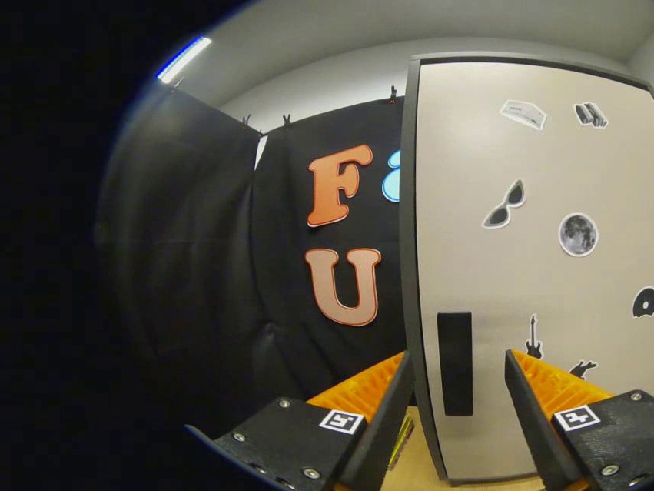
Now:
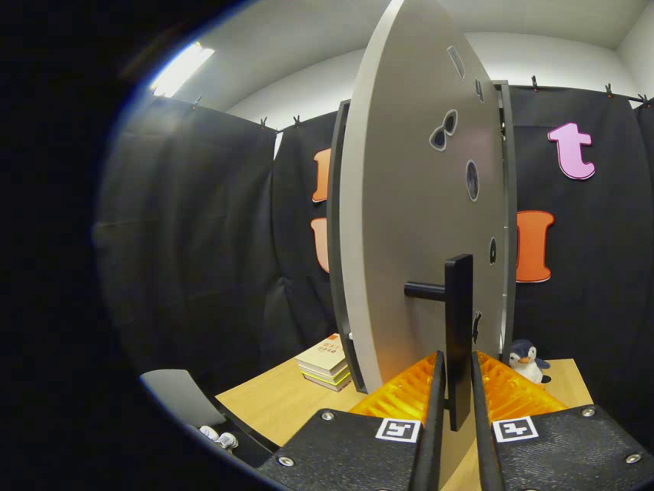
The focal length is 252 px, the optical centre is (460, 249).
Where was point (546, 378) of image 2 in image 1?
hidden
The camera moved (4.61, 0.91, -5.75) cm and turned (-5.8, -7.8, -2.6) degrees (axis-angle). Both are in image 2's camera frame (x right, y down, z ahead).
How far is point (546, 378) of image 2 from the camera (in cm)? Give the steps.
In image 1: hidden, so can't triangulate
Depth ≈ 66.6 cm
